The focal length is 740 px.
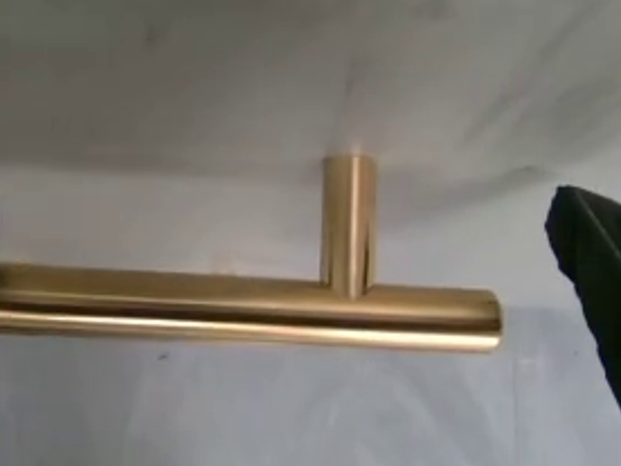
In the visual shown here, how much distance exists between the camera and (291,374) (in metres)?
0.510

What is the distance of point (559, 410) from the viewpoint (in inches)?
21.52

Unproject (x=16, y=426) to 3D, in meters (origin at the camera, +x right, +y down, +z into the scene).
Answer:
(-0.194, 0.128, 0.468)

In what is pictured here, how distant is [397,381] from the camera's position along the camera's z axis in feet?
1.724

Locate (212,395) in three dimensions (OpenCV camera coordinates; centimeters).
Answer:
(-6.7, 11.0, 49.7)

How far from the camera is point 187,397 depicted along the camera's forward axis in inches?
19.44

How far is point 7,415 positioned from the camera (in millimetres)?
468

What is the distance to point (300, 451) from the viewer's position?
1.654ft

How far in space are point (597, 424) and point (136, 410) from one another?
0.326m

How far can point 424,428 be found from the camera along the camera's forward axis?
0.524 m

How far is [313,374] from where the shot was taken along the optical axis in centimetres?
51.4

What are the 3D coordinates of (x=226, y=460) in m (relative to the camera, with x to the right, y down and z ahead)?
(-0.058, 0.153, 0.493)

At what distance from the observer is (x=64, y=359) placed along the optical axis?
1.572 feet
